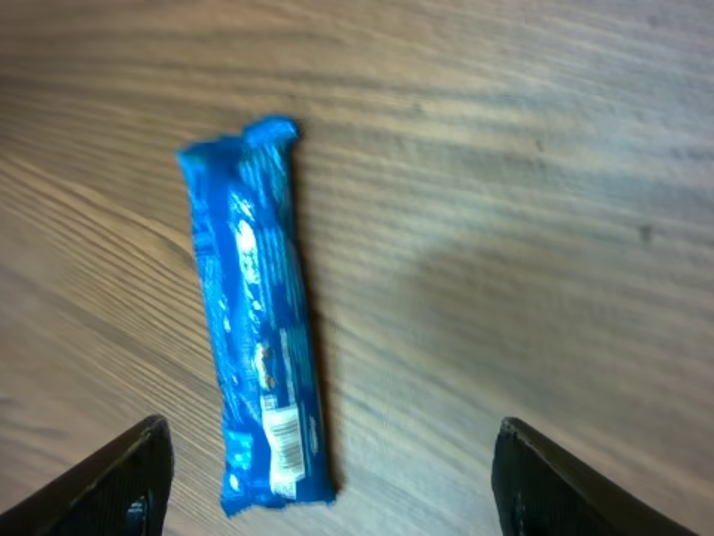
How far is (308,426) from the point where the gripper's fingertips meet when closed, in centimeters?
14.2

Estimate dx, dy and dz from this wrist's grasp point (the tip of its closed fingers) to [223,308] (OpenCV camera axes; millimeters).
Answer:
(-55, -16, 123)

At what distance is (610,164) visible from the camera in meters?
0.196

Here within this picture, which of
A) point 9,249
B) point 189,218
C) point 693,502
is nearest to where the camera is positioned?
point 693,502

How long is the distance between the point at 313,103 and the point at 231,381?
0.449ft

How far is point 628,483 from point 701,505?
26 mm

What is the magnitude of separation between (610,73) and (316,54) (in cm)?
12.5

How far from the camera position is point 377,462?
0.245 meters

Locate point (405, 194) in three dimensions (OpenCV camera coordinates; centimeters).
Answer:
(2.2, -3.4, 22.2)

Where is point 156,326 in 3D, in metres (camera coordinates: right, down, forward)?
(-0.117, 0.034, 0.275)

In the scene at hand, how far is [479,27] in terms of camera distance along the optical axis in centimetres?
20.3

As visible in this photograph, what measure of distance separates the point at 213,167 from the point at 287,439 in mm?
129

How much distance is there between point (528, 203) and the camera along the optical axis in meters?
0.207

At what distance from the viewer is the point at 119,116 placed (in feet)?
0.865

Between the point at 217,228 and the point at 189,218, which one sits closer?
the point at 217,228

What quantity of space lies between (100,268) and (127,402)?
0.084m

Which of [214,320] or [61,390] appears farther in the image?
[61,390]

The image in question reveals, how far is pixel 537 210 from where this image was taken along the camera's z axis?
0.677ft

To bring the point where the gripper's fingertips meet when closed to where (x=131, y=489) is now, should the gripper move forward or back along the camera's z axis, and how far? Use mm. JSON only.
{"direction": "back", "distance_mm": 18}

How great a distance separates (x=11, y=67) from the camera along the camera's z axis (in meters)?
0.283

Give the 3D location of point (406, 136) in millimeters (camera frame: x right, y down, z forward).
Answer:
(22, -59, 218)

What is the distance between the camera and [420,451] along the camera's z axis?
0.777 ft

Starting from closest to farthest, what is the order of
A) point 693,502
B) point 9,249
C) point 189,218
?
point 693,502 < point 189,218 < point 9,249

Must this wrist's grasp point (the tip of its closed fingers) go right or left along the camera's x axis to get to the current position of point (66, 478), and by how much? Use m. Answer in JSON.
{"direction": "left", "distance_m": 0.036}

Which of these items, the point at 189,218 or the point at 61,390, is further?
the point at 61,390

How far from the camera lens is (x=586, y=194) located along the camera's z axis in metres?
0.200

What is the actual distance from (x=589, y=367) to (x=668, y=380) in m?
0.029
